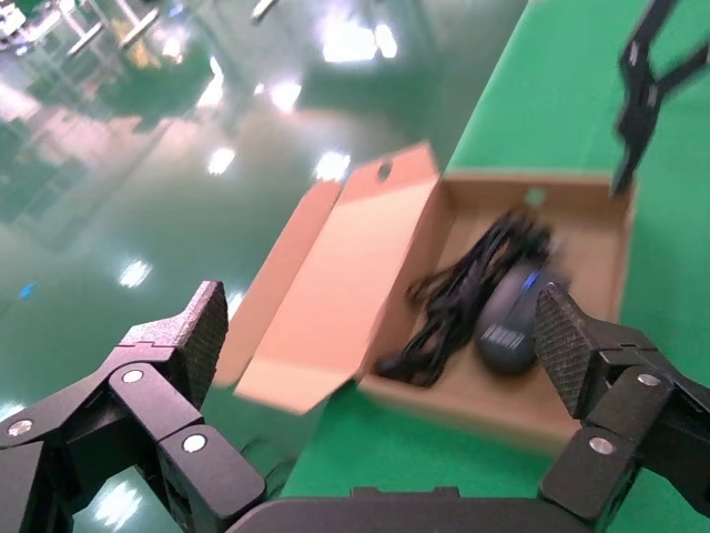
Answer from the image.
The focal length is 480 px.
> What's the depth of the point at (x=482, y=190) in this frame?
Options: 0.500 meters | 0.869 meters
0.500 meters
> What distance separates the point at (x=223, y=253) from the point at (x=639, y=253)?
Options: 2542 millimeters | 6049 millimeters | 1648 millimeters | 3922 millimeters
1648 millimeters
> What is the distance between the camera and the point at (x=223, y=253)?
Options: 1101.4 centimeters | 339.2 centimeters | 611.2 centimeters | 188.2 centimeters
188.2 centimeters
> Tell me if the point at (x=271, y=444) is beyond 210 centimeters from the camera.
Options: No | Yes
No
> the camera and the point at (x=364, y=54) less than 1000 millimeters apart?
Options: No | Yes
No
